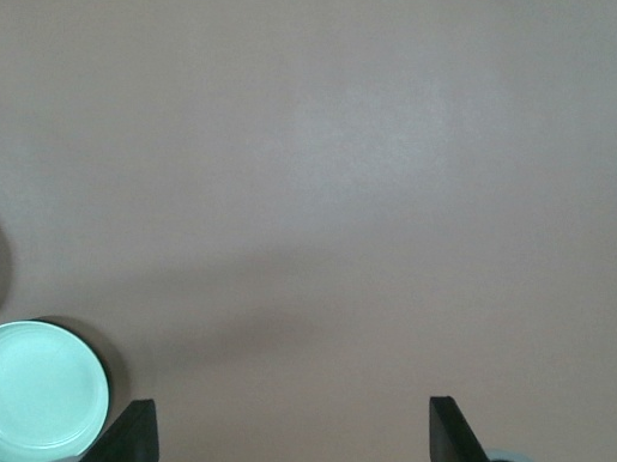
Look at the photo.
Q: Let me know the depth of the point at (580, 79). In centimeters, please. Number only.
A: 59
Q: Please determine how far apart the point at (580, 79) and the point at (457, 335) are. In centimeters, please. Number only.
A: 38
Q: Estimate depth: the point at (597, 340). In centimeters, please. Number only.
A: 62
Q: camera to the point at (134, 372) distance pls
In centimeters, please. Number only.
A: 62
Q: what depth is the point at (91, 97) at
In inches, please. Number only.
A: 23
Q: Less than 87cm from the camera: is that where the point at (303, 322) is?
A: Yes
